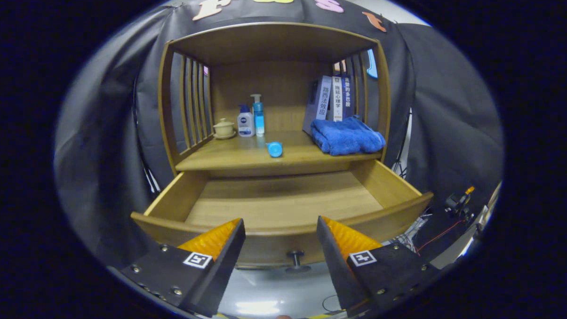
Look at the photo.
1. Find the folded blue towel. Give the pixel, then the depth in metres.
(x=347, y=135), 0.347 meters
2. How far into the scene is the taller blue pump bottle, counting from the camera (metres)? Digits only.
0.573
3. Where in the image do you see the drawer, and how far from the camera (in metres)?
(x=279, y=201), 0.379 meters
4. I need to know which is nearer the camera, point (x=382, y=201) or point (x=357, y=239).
point (x=357, y=239)
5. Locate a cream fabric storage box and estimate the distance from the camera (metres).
cream fabric storage box not visible
